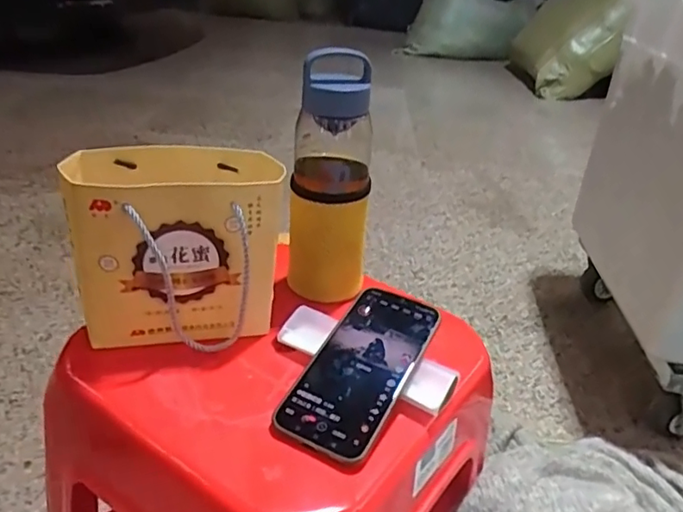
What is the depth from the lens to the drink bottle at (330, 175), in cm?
55.7
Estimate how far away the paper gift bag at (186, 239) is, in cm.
50.2
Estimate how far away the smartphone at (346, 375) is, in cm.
46.6
